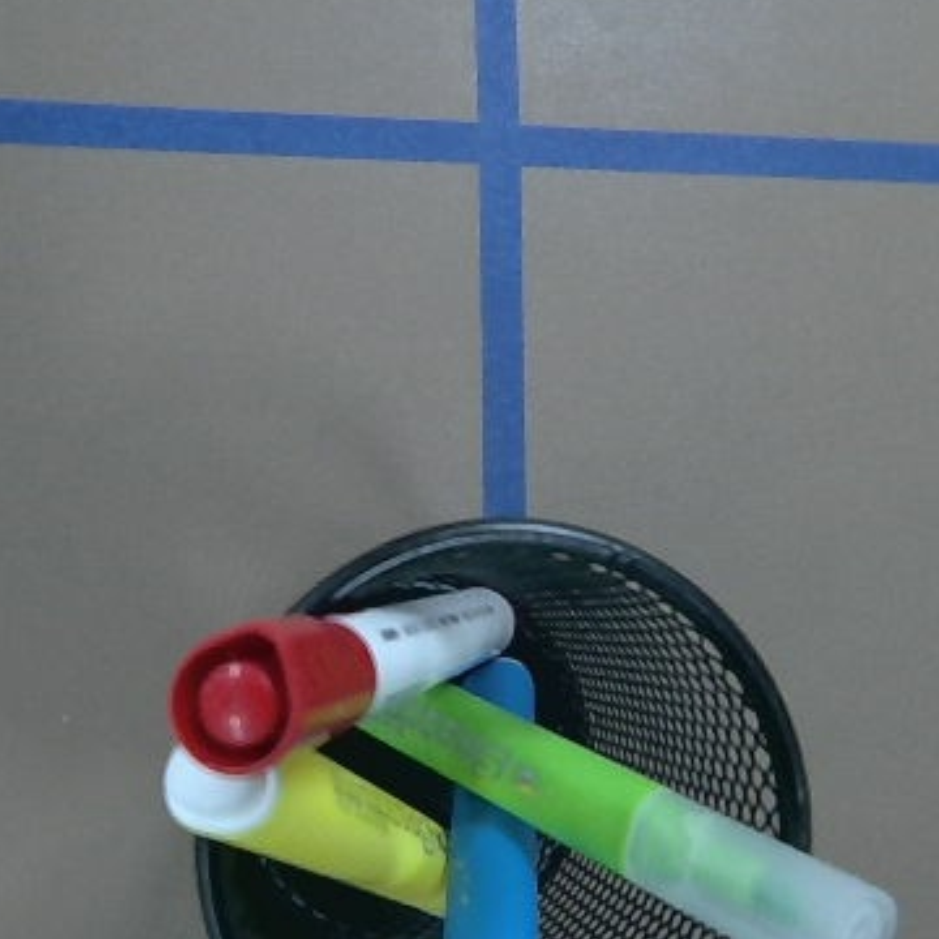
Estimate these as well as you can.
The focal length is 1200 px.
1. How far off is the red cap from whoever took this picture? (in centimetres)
approx. 13.5 centimeters
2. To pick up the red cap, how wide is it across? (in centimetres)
approx. 1.4 centimeters
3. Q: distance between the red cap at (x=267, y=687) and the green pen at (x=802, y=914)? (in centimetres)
approx. 6.8 centimeters
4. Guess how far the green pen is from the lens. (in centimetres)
approx. 14.1 centimeters
